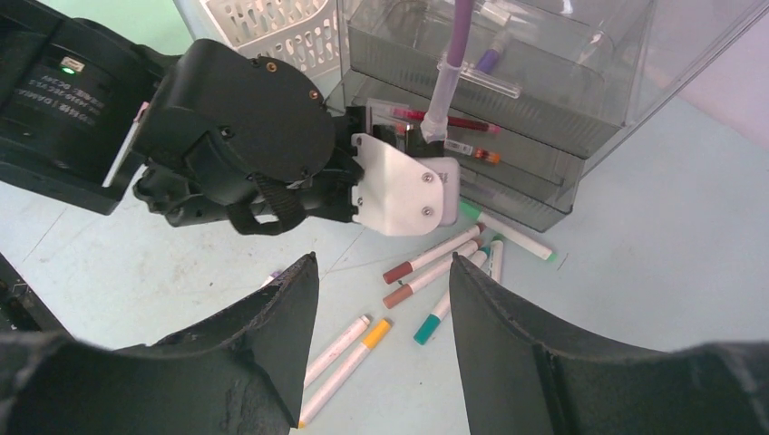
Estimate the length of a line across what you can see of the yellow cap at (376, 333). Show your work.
Actual size ≈ 3.0 cm
Edge pixels: (366, 345), (388, 322)
Apparent size = sqrt((388 - 366)^2 + (345 - 322)^2) = 32 px
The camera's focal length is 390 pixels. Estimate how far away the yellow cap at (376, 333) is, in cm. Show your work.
Depth = focal length * actual size / apparent size = 390 * 3.0 / 32 = 36.6 cm
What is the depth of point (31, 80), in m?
0.161
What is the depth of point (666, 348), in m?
0.397
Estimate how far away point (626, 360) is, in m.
0.043
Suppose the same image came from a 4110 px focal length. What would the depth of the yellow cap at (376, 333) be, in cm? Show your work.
Depth = focal length * actual size / apparent size = 4110 * 3.0 / 32 = 385.3 cm
